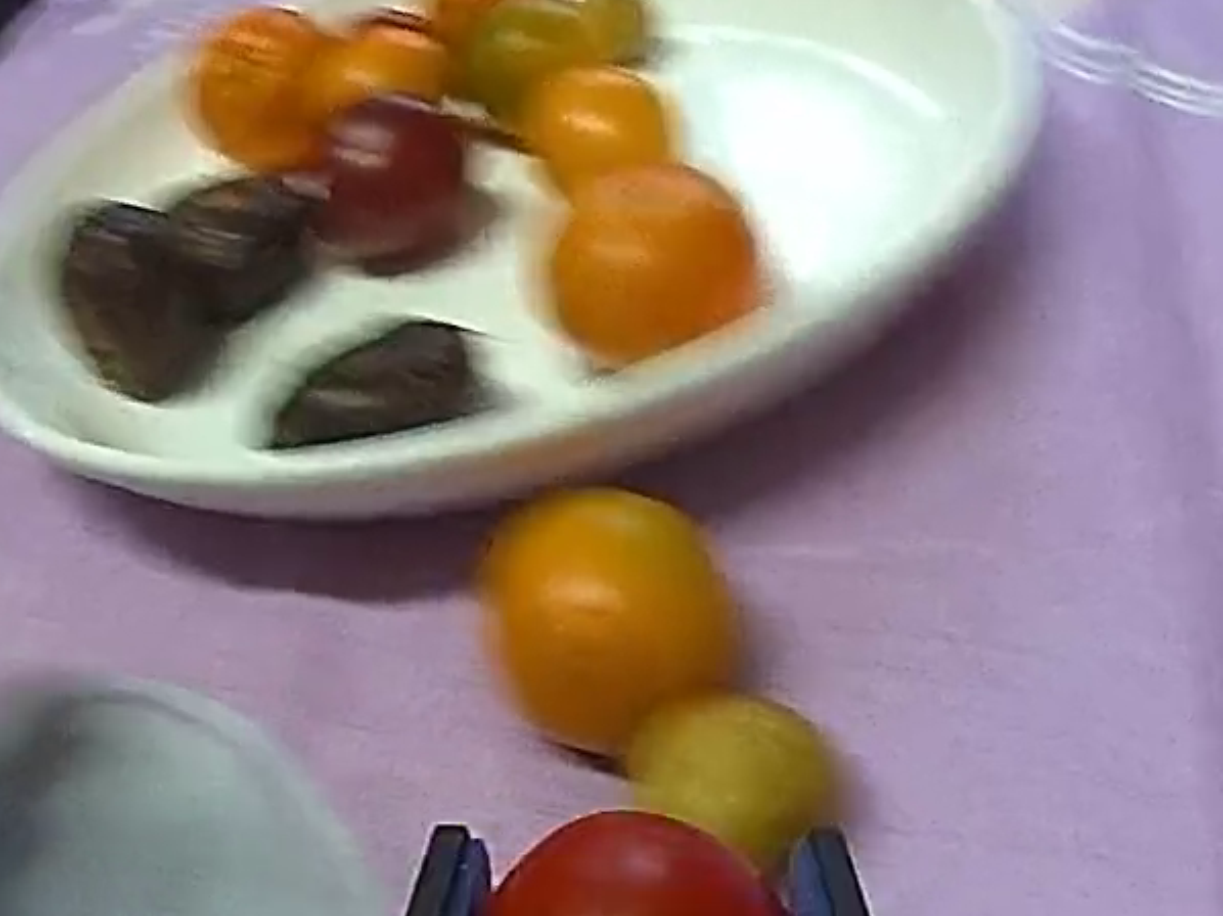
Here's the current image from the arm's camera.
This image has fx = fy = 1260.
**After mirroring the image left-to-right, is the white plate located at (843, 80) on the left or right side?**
left

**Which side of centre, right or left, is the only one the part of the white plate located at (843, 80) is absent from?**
left

